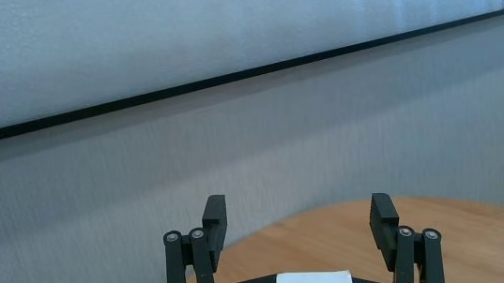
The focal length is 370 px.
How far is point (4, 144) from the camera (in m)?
0.382
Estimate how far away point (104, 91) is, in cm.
40.8
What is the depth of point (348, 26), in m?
0.565
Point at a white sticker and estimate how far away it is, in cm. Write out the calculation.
Pixel: (286, 280)
Opposite edges: (276, 280), (351, 280)
Size in the image = 351 − 276 = 75 px
Actual size ≈ 2.2 cm
Depth = focal length × actual size ÷ size in the image = 370 × 2.2 ÷ 75 = 10.9 cm
